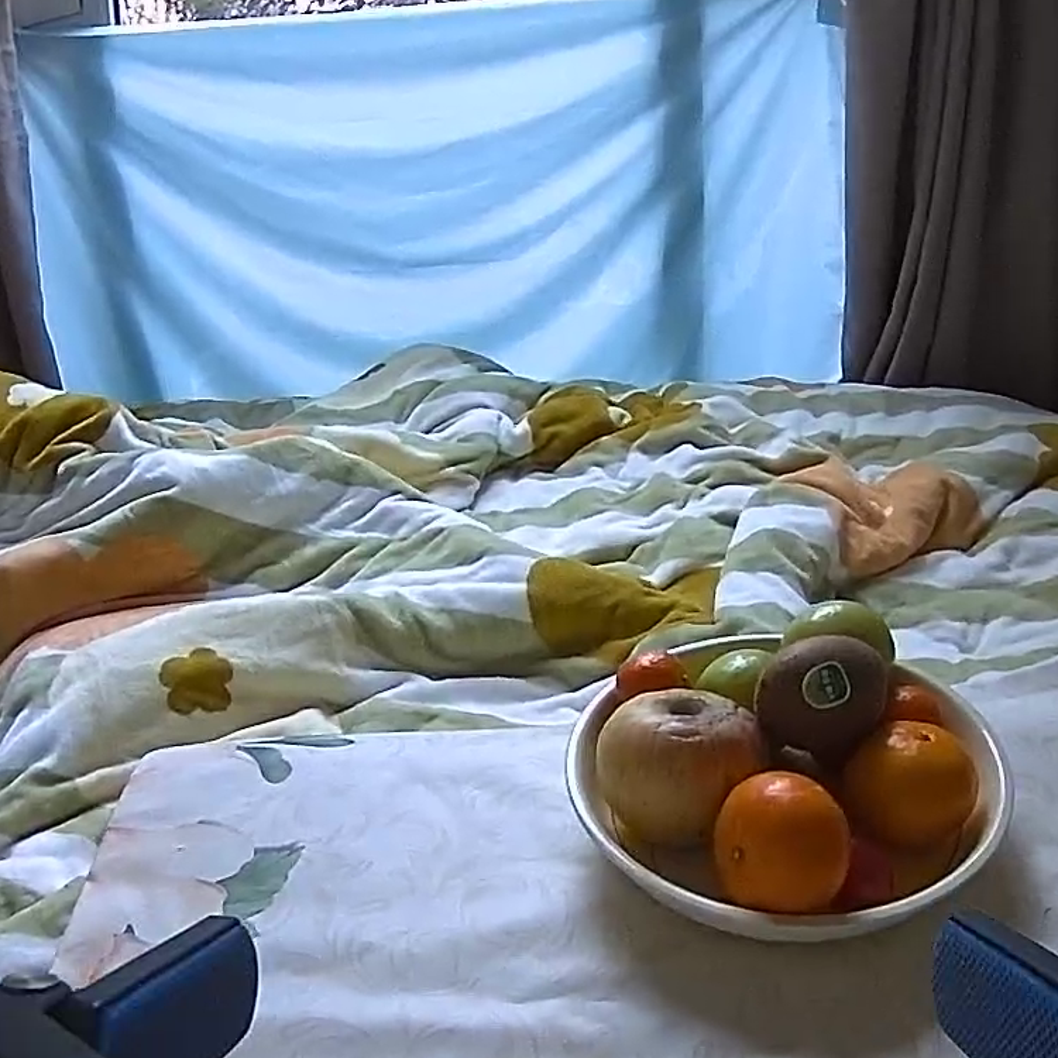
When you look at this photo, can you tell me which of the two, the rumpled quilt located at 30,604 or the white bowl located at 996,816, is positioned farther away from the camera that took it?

the rumpled quilt

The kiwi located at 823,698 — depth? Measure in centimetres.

~42.3 cm

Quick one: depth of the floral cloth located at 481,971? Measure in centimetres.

~40.2 cm

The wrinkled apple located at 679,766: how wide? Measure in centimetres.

~6.7 cm

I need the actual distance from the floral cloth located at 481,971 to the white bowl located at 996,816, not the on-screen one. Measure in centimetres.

~22.1 cm

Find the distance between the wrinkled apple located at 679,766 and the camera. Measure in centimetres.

~40.9 cm

